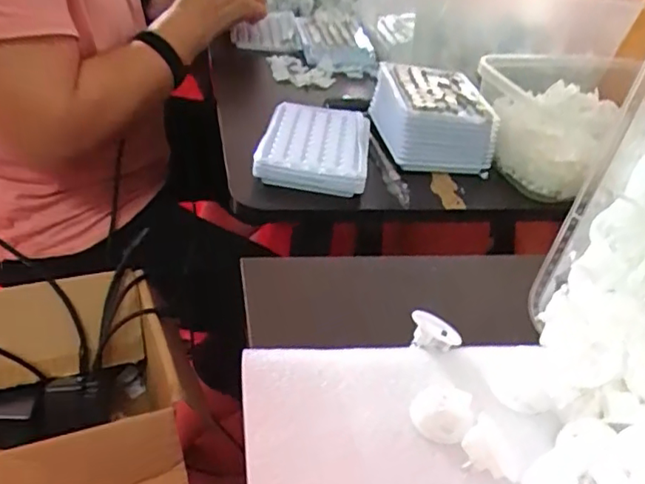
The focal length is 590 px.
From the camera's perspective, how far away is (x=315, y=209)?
1.674 feet

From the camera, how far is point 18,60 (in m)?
0.50

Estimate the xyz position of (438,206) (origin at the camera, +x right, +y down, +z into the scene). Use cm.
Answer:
(10.5, -3.2, 53.4)

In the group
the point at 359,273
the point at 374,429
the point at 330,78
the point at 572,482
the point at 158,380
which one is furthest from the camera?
the point at 330,78

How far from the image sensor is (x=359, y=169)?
19.93 inches

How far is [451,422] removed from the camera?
1.005ft

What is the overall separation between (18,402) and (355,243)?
1.229 feet

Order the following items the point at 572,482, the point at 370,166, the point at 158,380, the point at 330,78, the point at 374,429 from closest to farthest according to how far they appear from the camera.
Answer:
the point at 572,482
the point at 374,429
the point at 370,166
the point at 158,380
the point at 330,78

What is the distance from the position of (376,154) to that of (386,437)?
1.068 feet

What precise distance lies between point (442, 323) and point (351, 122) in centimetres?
27.9

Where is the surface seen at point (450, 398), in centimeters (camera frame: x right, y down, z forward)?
(6.7, 8.1, 30.7)

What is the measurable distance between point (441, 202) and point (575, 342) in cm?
22.8

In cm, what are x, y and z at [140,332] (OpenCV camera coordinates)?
(-19.4, 9.6, 62.7)

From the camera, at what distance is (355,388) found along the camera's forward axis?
1.080 ft

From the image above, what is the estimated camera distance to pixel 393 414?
31.8 centimetres

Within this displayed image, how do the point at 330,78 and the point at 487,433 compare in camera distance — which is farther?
the point at 330,78

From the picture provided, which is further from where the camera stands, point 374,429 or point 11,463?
point 11,463

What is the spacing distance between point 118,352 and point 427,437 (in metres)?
0.43

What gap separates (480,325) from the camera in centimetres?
45.3

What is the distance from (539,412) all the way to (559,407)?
0.76 inches

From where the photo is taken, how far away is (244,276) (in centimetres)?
41.8

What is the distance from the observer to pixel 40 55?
496 millimetres
